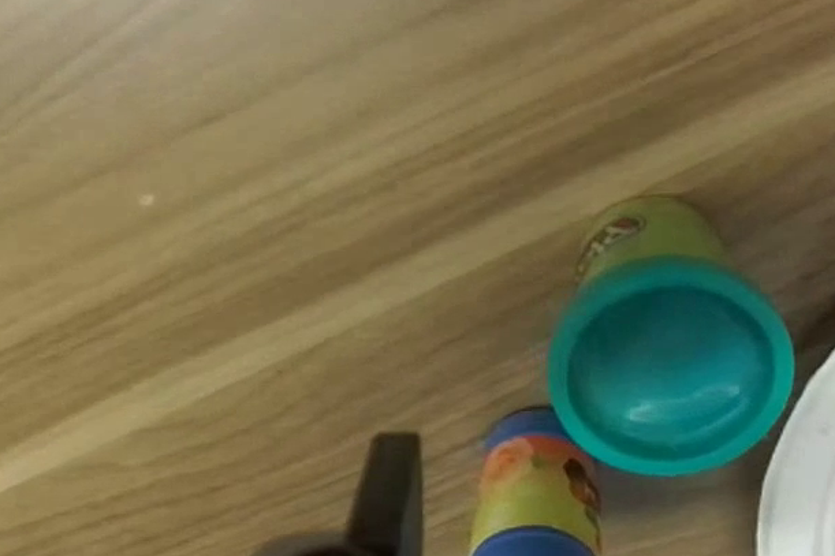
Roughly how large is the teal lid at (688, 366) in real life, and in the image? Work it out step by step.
Physical size ~ 5.0 cm
Endpoints: (548, 366), (793, 366)
Apparent size = 793 - 548 = 245 px
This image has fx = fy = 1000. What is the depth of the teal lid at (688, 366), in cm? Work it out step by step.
Distance = focal length * physical size / apparent size = 1000 * 5.0 / 245 = 20.4 cm
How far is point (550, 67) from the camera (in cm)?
23.3
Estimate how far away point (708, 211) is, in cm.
24.8
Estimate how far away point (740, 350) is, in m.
0.21
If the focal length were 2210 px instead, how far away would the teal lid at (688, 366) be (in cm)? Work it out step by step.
Distance = focal length * physical size / apparent size = 2210 * 5.0 / 245 = 45.1 cm
